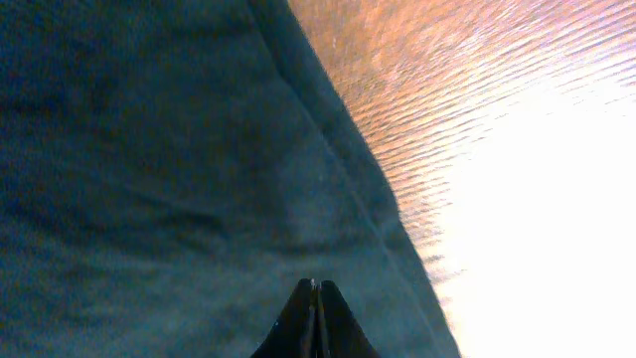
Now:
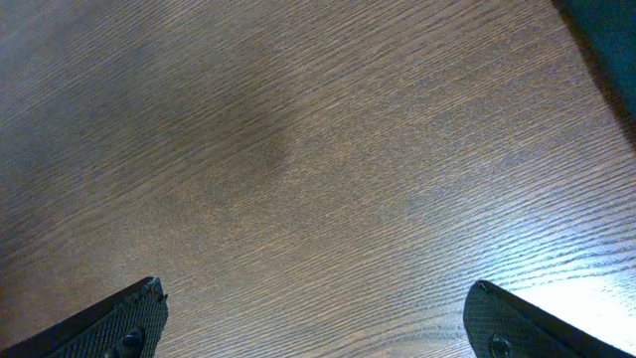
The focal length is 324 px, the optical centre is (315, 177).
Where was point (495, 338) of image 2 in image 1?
on the gripper
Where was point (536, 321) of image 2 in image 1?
on the gripper
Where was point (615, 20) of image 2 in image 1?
out of view
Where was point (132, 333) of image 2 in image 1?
on the gripper
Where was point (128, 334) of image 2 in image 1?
on the gripper
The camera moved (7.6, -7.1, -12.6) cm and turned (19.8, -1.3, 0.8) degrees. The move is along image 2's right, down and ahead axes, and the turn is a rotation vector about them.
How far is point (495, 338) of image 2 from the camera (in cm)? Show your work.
In image 1: it moves with the camera, so can't triangulate
Depth by eye ≈ 8.1 cm
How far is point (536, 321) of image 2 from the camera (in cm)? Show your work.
In image 1: it moves with the camera, so can't triangulate
Depth by eye ≈ 6.7 cm
